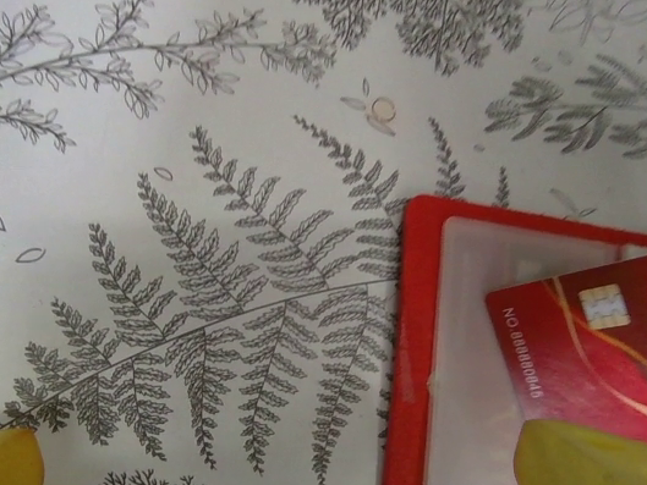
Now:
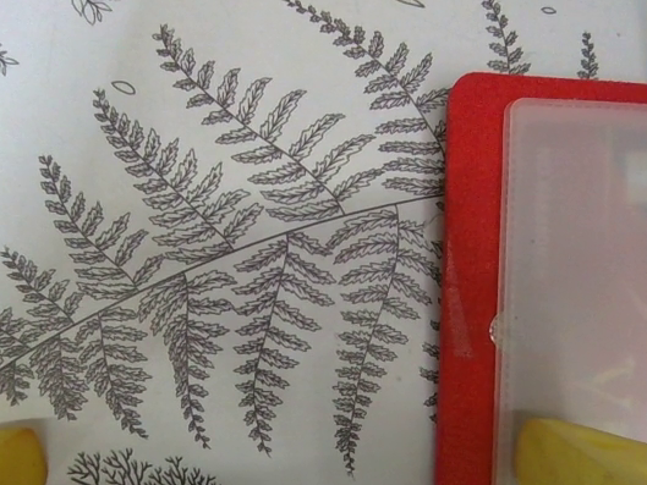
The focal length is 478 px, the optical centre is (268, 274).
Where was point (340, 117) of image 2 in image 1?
[330, 213]
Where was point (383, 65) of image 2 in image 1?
[363, 176]
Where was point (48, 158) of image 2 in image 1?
[96, 226]
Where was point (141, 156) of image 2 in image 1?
[174, 231]
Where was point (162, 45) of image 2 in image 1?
[196, 142]
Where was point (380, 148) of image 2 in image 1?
[358, 240]
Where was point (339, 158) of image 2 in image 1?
[327, 245]
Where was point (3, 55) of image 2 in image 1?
[63, 136]
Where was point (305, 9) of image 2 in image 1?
[308, 126]
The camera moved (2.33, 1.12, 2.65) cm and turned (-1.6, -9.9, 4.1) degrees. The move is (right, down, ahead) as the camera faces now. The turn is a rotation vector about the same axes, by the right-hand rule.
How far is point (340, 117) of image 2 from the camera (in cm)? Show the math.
In image 1: (330, 213)
Lens distortion: small
Corrected for the turn = (330, 213) rotated by (1.6, 9.9, -4.1) degrees = (412, 189)
Parallax in x = 412 - 340 = 72 px
Pixels from centre = 412 - 268 = 144 px
Depth = (focal length · move right - pixels from centre · move ahead) / parallax = (478 · 2.33 - 144 · 2.65) / 72 = (1113.74 - 381.6) / 72 = 732.14 / 72 = 10.2 cm
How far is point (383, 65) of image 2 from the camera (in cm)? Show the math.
In image 1: (363, 176)
Lens distortion: small
Corrected for the turn = (363, 176) rotated by (1.6, 9.9, -4.1) degrees = (445, 147)
Parallax in y = 147 - 65 = 82 px
Pixels from centre = 147 - 274 = -127 px
Depth = (focal length · move down - pixels from centre · move ahead) / parallax = (478 · 1.12 - (-127) · 2.65) / 82 = (535.36 - (-336.55)) / 82 = 871.91 / 82 = 10.6 cm
